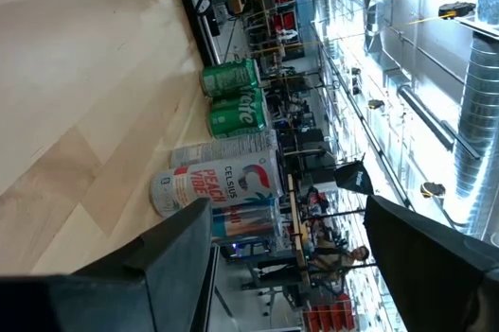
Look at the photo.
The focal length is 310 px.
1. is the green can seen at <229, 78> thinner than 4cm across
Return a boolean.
false
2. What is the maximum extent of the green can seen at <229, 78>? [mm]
Looks like 121mm.
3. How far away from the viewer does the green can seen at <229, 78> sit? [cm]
Maybe 65.6cm.
